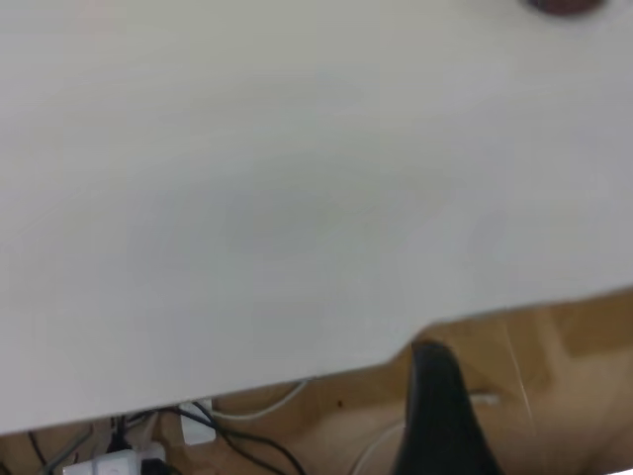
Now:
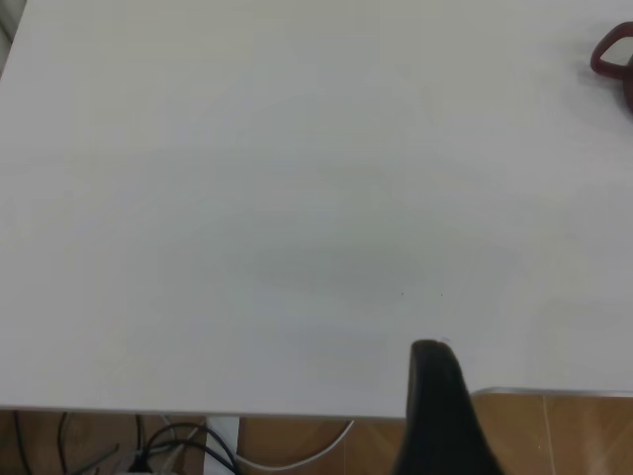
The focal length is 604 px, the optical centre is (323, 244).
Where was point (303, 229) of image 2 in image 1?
[221, 195]
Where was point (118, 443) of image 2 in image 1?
[91, 426]
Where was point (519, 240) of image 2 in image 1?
[443, 165]
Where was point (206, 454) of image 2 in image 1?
[182, 417]
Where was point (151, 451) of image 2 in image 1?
[127, 426]
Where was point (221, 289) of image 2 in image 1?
[147, 276]
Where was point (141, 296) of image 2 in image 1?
[63, 300]
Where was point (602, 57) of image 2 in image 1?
out of view
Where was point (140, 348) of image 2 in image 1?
[75, 355]
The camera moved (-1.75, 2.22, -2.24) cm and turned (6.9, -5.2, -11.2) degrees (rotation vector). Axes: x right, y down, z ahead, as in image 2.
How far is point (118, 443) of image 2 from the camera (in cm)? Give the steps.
Same point in image 1: (91, 426)
Lens distortion: small
Corrected for the turn = (91, 426) rotated by (-6.9, 5.2, 11.2) degrees = (106, 456)
Shift in y = 456 - 443 = 13 px
Pixels from centre = 456 - 244 = 212 px
Depth = (focal length * move down - pixels from centre * move ahead) / shift = (604 * 2.22 - 212 * (-2.24)) / 13 = (1340.88 - (-474.88)) / 13 = 1815.76 / 13 = 139.7 cm
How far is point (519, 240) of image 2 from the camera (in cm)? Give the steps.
Same point in image 1: (443, 165)
Lens distortion: small
Corrected for the turn = (443, 165) rotated by (-6.9, 5.2, 11.2) degrees = (506, 267)
Shift in y = 267 - 240 = 27 px
Pixels from centre = 267 - 244 = 23 px
Depth = (focal length * move down - pixels from centre * move ahead) / shift = (604 * 2.22 - 23 * (-2.24)) / 27 = (1340.88 - (-51.52)) / 27 = 1392.4 / 27 = 51.6 cm
